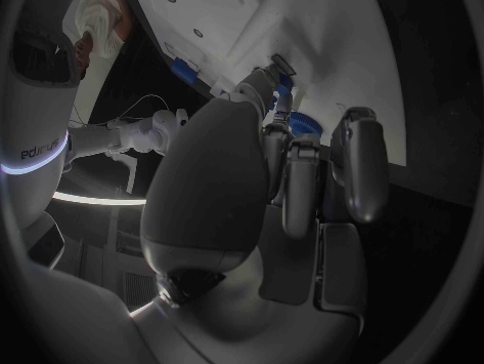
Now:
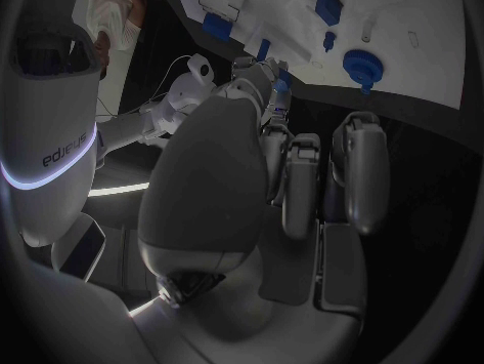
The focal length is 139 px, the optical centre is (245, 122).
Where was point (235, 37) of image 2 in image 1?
[203, 79]
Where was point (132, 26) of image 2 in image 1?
[116, 37]
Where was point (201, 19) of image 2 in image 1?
[173, 58]
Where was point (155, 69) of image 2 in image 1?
[131, 85]
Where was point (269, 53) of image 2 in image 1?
hidden
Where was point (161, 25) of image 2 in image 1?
[144, 43]
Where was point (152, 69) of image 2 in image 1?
[129, 84]
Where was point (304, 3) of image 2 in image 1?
[245, 72]
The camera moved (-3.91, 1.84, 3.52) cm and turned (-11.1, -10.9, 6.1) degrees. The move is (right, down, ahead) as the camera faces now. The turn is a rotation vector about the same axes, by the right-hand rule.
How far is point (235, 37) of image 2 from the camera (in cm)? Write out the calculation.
In image 1: (203, 79)
Lens distortion: too large to triangulate
Depth ~ 32.7 cm
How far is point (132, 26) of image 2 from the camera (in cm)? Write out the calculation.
In image 1: (116, 37)
Lens distortion: too large to triangulate
Depth ~ 70.3 cm
